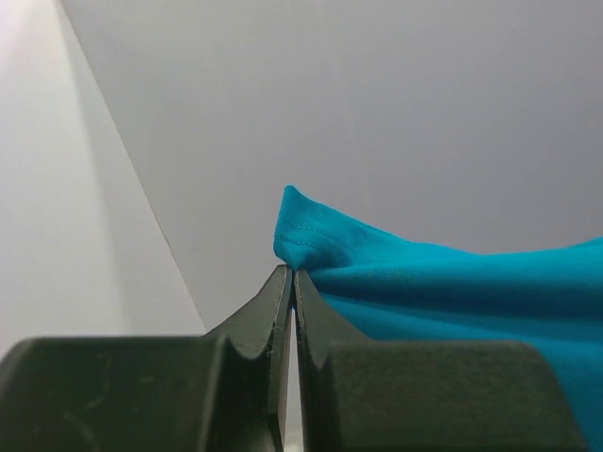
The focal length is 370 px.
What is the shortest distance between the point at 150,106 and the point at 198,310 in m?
0.386

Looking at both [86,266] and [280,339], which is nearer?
[280,339]

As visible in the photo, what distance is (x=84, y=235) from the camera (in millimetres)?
487

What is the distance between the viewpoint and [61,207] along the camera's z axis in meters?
0.462

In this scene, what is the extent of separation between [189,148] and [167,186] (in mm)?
80

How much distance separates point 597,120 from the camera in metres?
0.596

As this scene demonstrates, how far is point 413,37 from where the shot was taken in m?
0.543

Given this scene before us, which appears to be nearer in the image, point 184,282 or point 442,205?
point 442,205

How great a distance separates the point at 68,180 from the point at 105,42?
23.3 cm

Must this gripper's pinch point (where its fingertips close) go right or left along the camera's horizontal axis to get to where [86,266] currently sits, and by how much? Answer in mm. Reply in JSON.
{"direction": "left", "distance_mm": 268}

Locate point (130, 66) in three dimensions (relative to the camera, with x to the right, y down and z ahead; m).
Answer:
(-0.254, -0.253, 0.568)

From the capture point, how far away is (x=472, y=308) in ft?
0.495

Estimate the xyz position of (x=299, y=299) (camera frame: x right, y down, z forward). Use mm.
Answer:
(1, 20, 105)

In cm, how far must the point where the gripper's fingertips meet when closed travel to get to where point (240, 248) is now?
53.9

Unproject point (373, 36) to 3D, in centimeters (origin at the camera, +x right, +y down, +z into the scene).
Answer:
(11.7, -28.5, 54.1)

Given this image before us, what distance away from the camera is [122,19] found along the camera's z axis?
0.548 meters

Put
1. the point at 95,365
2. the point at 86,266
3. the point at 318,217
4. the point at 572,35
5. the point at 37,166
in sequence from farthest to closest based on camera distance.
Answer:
the point at 572,35 → the point at 86,266 → the point at 37,166 → the point at 318,217 → the point at 95,365

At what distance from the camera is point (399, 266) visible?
0.150m

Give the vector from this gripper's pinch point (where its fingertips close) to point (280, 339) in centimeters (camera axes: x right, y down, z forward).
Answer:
(-0.2, 0.6, -7.0)

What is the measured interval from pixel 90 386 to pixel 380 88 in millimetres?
605

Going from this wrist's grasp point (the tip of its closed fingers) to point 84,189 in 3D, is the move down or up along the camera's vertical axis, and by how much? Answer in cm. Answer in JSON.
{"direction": "up", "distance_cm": 7.3}

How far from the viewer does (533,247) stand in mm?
686

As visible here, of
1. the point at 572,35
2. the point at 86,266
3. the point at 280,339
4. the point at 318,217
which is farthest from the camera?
the point at 572,35

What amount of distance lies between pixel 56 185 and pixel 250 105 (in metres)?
0.295

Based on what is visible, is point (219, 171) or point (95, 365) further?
point (219, 171)

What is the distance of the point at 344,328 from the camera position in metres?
0.084

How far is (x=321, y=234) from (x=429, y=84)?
515mm
